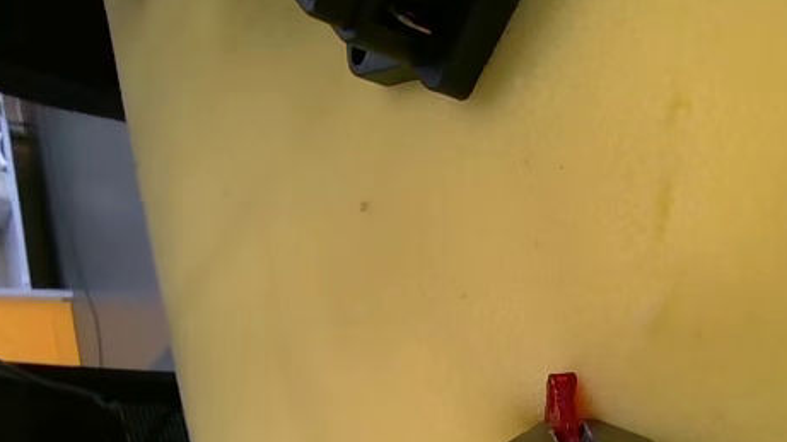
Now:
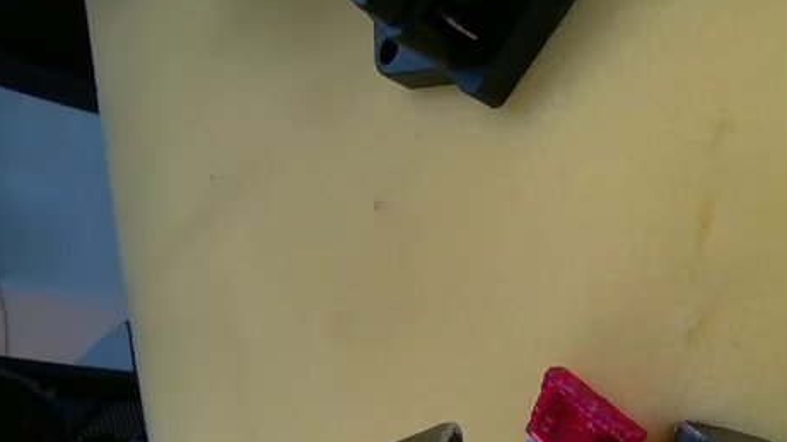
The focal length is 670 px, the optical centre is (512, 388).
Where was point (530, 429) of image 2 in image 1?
moved
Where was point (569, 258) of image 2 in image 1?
[538, 251]
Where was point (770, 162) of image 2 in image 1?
[724, 138]
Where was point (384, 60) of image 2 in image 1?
[356, 61]
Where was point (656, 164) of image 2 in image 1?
[614, 147]
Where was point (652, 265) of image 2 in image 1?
[616, 254]
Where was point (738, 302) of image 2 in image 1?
[698, 289]
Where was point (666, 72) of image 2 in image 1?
[620, 49]
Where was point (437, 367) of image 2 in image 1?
[426, 367]
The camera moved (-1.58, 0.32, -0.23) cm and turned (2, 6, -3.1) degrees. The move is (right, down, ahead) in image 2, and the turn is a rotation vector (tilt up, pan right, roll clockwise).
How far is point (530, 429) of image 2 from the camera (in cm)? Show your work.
Match in image 1: it moved, so can't triangulate
Depth ≈ 10.9 cm
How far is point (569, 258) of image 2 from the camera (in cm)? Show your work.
Match in image 1: (538, 251)
Lens distortion: small
With the camera's turn undone = (538, 251) rotated by (-2, -6, 3.1) degrees = (475, 275)
Disparity in x = 475 - 569 = -94 px
Pixels from centre = 475 - 512 = -37 px
Depth = (focal length · move right - pixels from centre · move ahead) / disparity = (670 · (-1.58) - (-37) · (-0.23)) / (-94) = (-1058.6 - 8.51) / (-94) = -1067.11 / (-94) = 11.4 cm
